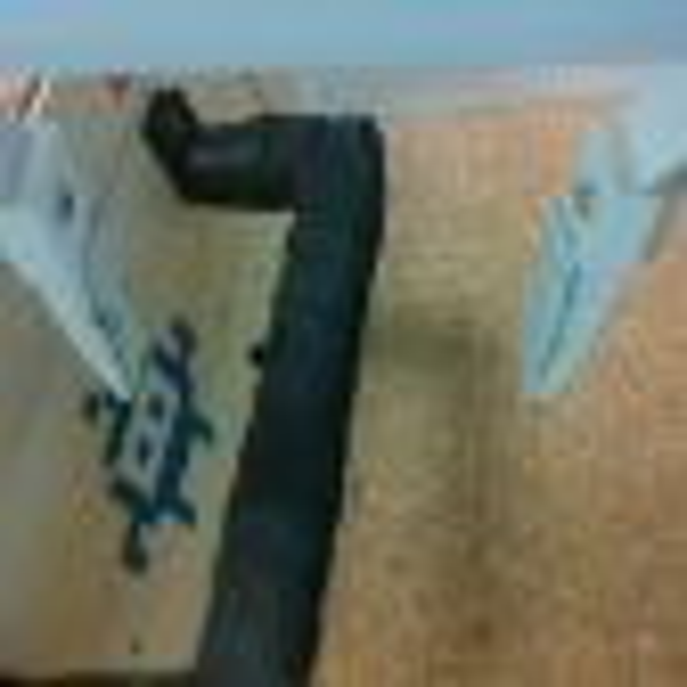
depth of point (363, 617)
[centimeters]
That's 36.2 cm.
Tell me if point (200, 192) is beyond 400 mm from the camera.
no
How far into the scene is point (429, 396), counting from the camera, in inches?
Approximately 15.9 in.
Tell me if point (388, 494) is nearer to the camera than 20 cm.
no
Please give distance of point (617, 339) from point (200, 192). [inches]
roughly 7.9 in
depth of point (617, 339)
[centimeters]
Close to 39.2 cm.
